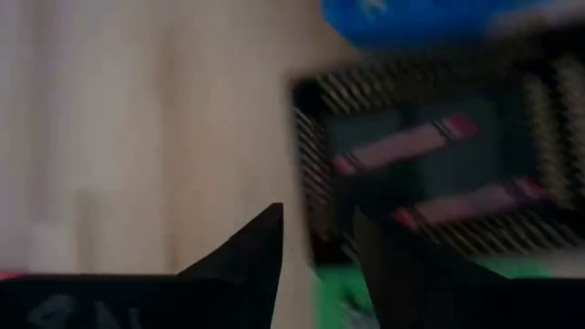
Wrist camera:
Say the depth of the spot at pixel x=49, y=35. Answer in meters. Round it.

Roughly 0.27 meters.

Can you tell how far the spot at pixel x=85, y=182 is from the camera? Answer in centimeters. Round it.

The camera is 25 centimeters from the spot at pixel x=85, y=182.

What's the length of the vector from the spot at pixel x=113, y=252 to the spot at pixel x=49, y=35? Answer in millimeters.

Just about 208 millimeters.

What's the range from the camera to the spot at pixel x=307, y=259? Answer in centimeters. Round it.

21 centimeters, roughly.

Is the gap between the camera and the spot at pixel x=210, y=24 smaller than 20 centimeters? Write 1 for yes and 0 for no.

0

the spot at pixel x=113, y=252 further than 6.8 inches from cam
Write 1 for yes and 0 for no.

1

